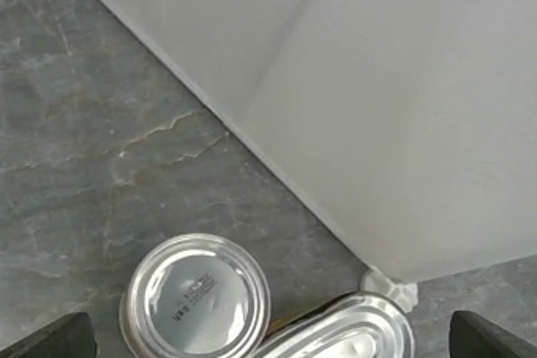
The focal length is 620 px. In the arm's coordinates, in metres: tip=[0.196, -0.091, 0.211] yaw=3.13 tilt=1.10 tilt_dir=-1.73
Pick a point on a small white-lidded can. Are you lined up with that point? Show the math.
Small white-lidded can: pixel (196, 295)
Going straight down, the gripper lands at: (187, 347)
Error right in the image: about 0.004 m
Error up in the image: about 0.023 m
Image right, in the arm's axes = (cos(yaw), sin(yaw)) = (cos(3.13), sin(3.13)) = (-1.000, 0.012)
Image up, in the arm's axes = (-sin(yaw), cos(yaw)) = (-0.012, -1.000)
Move = error right * image right + error up * image up = 0.004 * (-1.000, 0.012) + 0.023 * (-0.012, -1.000) = (-0.004, -0.023) m
Target = tip + move = (0.196, -0.091) + (-0.004, -0.023) = (0.192, -0.114) m
Length of the move = sqrt((-0.004)^2 + (-0.023)^2) = 0.023 m
Lined up (within 0.02 m)? 0.023 >= 0.02, so no
